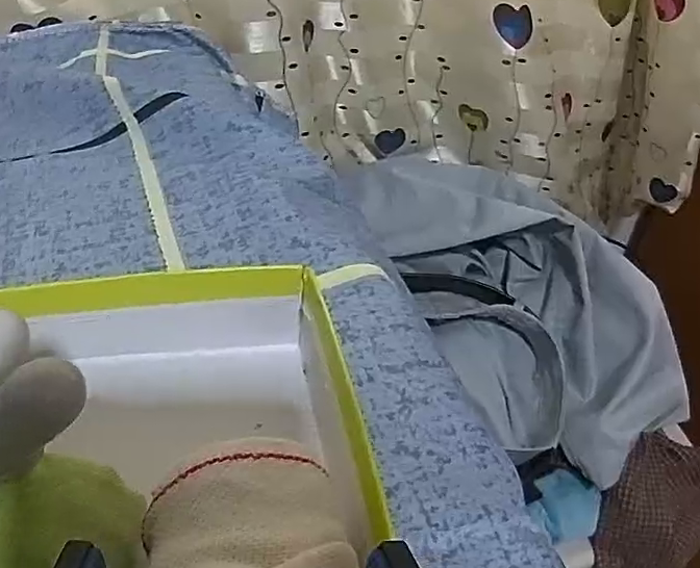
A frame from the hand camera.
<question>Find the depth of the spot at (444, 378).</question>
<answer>Looks like 22.2 cm.</answer>
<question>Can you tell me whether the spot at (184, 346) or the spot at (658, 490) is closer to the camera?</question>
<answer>Looks like the spot at (184, 346).</answer>
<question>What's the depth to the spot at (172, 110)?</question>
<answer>The spot at (172, 110) sits about 33.6 cm away.</answer>
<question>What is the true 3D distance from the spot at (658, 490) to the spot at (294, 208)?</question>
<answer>Best guess: 46.9 cm.</answer>
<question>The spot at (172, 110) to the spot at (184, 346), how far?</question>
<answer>Roughly 17.6 cm in a straight line.</answer>
